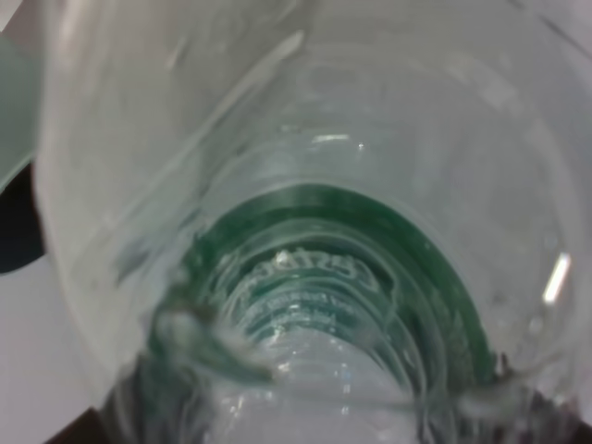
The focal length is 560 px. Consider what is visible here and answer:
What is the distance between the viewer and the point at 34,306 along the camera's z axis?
32.9cm

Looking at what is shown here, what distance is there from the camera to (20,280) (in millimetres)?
330

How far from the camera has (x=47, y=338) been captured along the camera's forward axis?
1.074 feet
